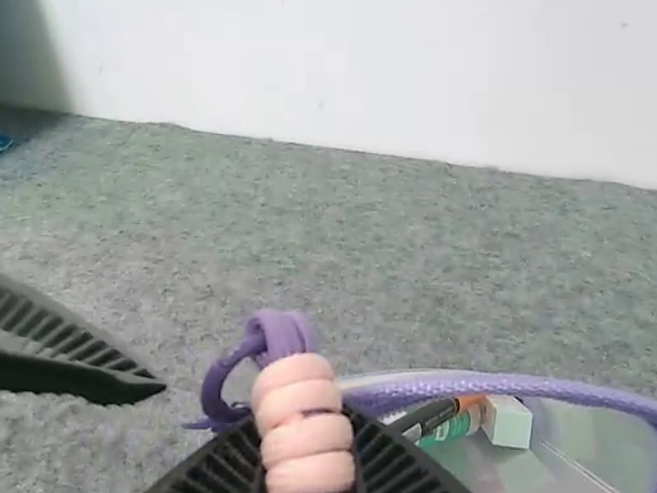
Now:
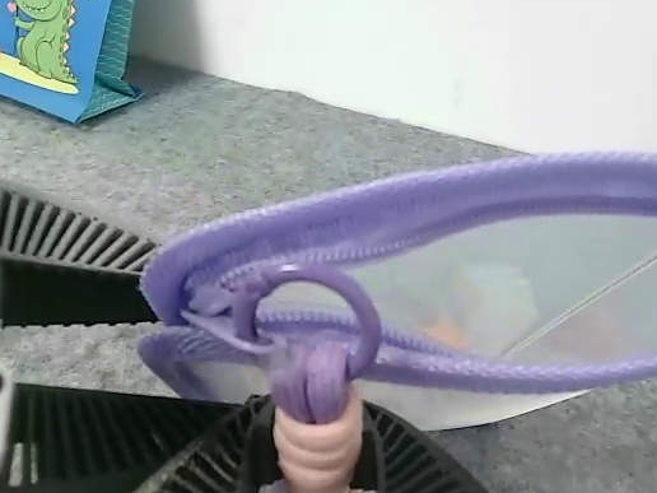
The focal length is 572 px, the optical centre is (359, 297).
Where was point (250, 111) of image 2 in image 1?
[125, 146]
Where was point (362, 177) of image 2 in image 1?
[242, 197]
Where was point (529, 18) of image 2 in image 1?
[371, 37]
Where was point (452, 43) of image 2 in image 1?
[308, 65]
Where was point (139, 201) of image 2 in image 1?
[23, 250]
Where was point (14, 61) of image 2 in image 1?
out of view
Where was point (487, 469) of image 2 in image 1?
hidden
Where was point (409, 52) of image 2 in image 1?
[270, 76]
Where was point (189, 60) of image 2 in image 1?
[54, 102]
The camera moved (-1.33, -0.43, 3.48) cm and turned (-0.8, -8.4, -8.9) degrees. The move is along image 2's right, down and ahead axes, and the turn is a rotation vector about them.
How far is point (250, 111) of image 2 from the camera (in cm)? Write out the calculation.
In image 1: (125, 146)
Lens distortion: small
With the camera's turn undone = (125, 146) rotated by (0.8, 8.4, 8.9) degrees = (242, 118)
Disparity in x = 242 - 250 = -8 px, too small to triangulate
Depth: about 53.4 cm
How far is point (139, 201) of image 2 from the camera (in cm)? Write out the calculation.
In image 1: (23, 250)
Lens distortion: small
With the camera's turn undone = (23, 250) rotated by (0.8, 8.4, 8.9) degrees = (138, 204)
Disparity in y = 204 - 201 = 3 px, too small to triangulate
Depth: about 43.2 cm
